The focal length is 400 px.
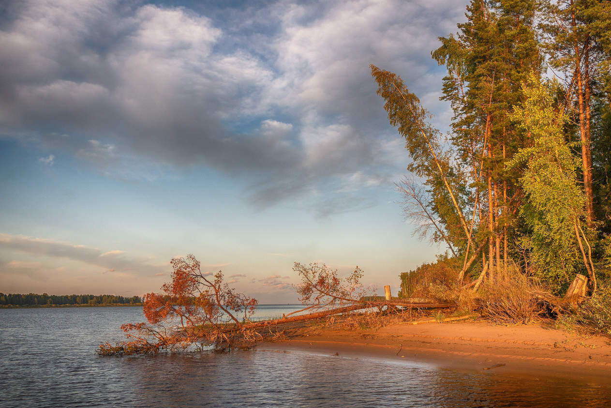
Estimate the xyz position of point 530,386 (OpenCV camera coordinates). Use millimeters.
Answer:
(6057, 4909, 10572)

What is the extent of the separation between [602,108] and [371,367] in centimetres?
2184

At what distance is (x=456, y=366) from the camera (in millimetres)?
14092

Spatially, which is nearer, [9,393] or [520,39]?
[9,393]

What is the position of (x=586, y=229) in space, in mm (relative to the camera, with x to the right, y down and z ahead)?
(15077, 1351, 20971)

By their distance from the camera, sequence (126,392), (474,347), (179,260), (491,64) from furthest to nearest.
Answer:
(491,64) > (179,260) > (474,347) > (126,392)

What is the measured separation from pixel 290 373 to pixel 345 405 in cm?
480

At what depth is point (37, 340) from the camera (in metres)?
32.3

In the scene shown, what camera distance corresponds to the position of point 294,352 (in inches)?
782

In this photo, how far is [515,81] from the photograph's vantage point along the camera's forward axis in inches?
1009

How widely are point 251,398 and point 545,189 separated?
57.9ft

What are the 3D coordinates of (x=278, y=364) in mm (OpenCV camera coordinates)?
(-1076, 6546, 16267)

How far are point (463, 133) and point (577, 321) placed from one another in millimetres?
16431

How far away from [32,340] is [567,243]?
3912 centimetres

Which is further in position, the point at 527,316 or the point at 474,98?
the point at 474,98

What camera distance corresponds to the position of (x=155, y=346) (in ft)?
68.9

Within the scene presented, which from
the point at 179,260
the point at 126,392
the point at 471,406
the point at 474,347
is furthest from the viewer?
the point at 179,260

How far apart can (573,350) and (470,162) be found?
56.3 ft

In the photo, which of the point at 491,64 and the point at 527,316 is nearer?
the point at 527,316

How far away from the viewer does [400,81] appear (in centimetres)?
2793

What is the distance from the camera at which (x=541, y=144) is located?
20.7m

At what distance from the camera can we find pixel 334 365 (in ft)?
50.7

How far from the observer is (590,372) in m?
11.8
